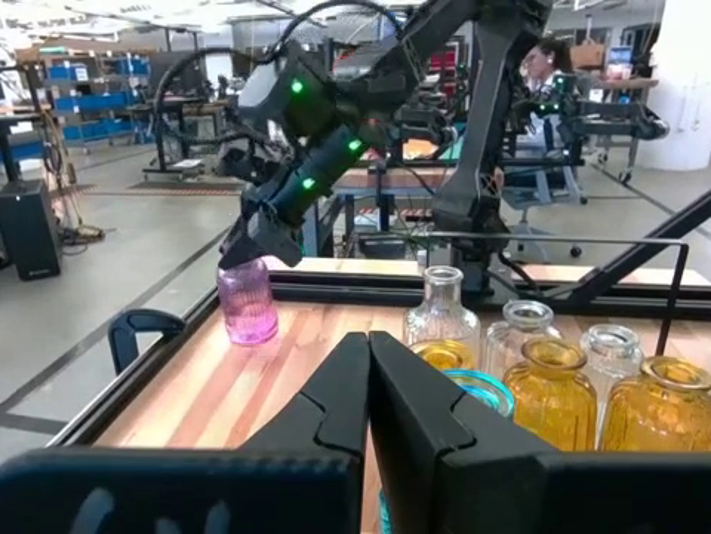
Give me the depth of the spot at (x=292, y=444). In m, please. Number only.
0.06
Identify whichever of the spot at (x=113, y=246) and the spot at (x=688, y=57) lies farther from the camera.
spot at (x=688, y=57)
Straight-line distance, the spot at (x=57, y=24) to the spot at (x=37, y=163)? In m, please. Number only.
1.42
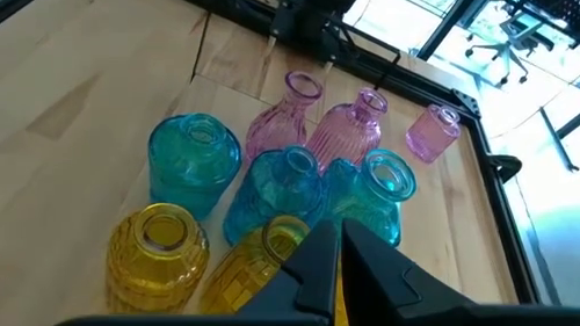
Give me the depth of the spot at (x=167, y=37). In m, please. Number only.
0.56
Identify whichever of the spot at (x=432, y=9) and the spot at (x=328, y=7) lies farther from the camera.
spot at (x=432, y=9)
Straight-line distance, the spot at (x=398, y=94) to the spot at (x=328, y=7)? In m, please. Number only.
0.21
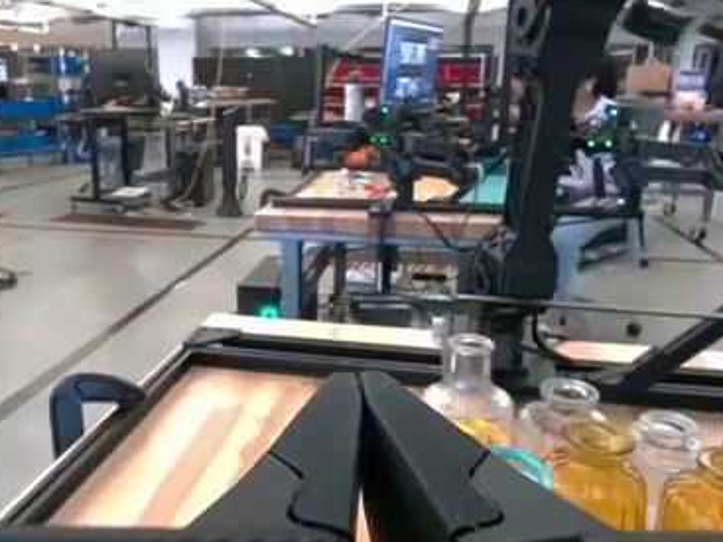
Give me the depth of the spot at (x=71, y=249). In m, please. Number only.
4.76
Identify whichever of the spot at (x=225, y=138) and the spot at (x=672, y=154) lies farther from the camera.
spot at (x=225, y=138)
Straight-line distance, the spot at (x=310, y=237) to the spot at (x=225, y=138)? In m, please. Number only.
3.90
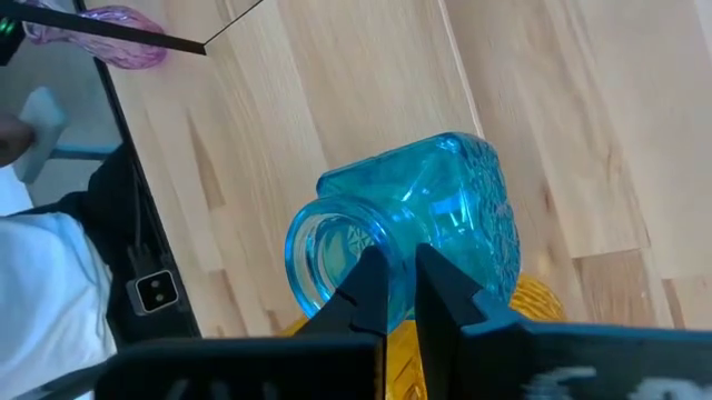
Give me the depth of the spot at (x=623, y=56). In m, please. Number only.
0.21
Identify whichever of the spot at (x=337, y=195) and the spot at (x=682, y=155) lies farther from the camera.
spot at (x=682, y=155)
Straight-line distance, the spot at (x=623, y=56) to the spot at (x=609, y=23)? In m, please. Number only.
0.02
